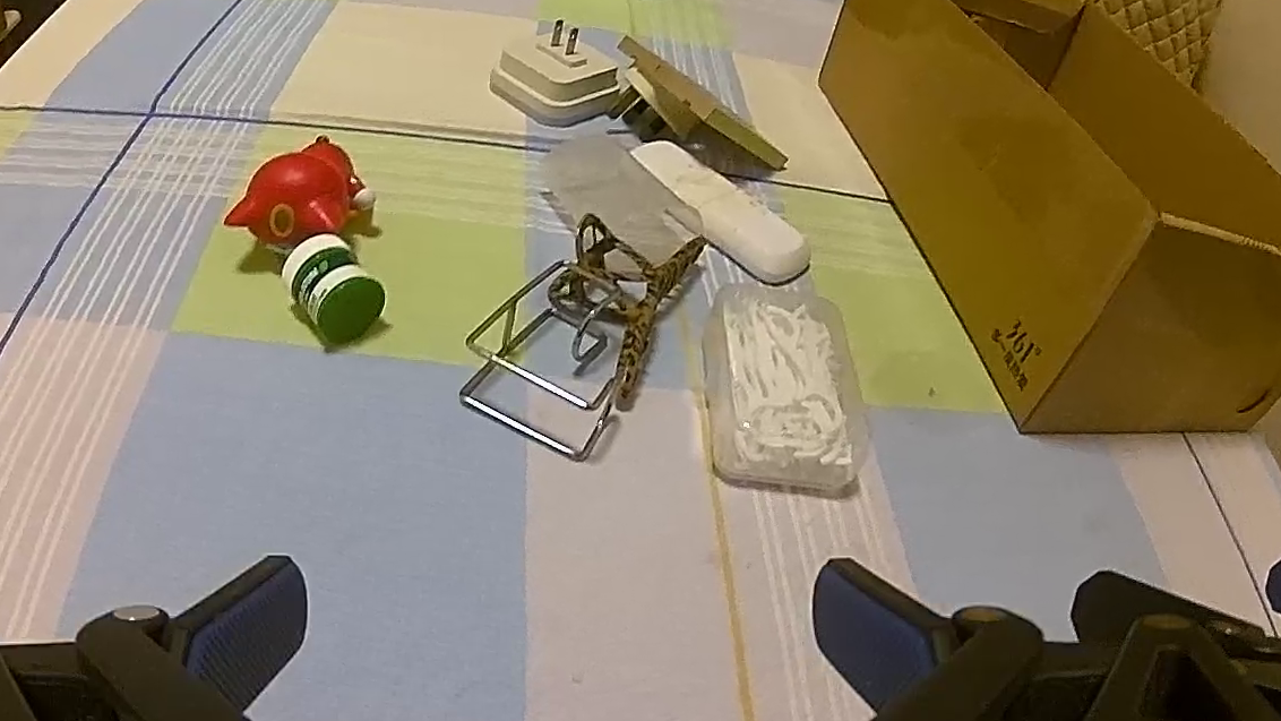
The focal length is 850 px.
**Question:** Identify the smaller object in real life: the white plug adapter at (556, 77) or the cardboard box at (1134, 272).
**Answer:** white plug adapter

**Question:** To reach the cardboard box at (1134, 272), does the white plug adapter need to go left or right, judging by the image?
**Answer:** right

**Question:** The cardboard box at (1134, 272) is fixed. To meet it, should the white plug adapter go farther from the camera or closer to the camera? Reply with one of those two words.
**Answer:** closer

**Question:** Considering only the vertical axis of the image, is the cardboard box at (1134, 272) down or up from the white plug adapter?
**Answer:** down

